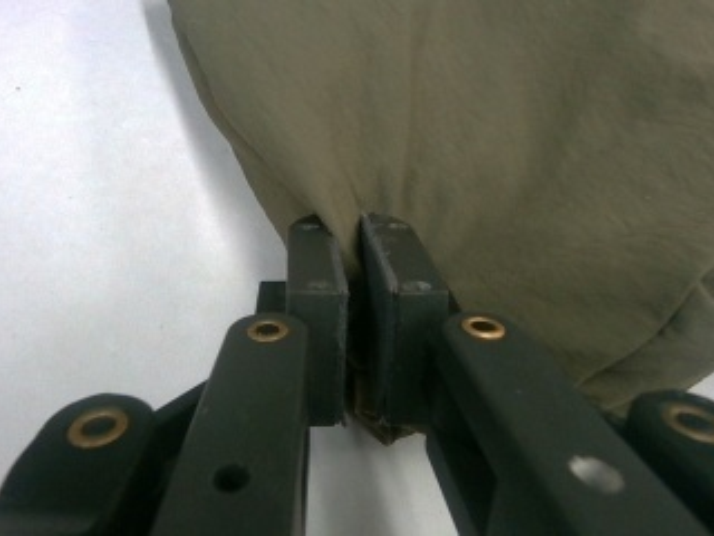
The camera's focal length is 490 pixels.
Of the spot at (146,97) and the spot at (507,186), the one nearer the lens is the spot at (507,186).
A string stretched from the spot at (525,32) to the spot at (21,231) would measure 12.4 cm.
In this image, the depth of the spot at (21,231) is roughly 10.4 cm.
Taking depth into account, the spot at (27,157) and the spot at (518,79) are 11.6 cm apart.
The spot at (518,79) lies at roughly 10.8 cm from the camera.
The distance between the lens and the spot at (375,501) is 9.7 cm.
